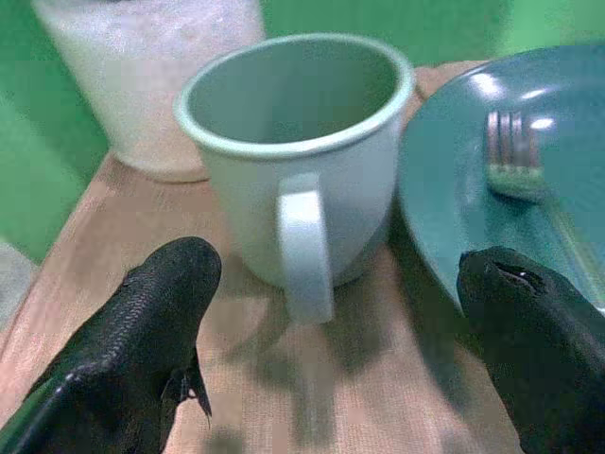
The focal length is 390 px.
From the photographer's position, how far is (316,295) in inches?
4.43

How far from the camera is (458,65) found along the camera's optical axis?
273 millimetres

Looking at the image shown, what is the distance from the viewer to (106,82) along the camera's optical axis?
0.17 meters

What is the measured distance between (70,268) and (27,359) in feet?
0.15

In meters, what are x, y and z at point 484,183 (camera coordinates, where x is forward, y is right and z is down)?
(0.187, 0.087, -0.021)

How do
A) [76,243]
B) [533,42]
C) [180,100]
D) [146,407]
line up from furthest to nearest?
[533,42]
[76,243]
[180,100]
[146,407]

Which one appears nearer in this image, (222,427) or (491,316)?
(491,316)

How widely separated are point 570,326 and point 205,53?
0.538 feet

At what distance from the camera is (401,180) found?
0.17m

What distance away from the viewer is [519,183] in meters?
0.18

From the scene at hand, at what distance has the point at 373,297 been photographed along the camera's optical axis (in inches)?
6.52

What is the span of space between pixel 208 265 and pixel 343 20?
8.56 inches

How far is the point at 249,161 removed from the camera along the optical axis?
11.9 centimetres

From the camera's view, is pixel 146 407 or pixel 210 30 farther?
pixel 210 30

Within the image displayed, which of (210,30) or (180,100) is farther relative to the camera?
(210,30)

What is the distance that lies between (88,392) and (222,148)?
81 mm

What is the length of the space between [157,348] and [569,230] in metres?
0.18

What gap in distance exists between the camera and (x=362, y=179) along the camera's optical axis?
0.13 meters

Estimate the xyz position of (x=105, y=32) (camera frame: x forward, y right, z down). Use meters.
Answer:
(0.154, -0.081, -0.079)

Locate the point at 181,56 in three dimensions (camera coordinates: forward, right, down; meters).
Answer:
(0.163, -0.053, -0.073)

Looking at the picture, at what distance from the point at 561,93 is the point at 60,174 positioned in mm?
271

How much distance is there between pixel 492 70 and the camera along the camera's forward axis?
21.1 cm

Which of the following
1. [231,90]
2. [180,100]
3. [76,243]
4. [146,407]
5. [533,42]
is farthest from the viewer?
[533,42]
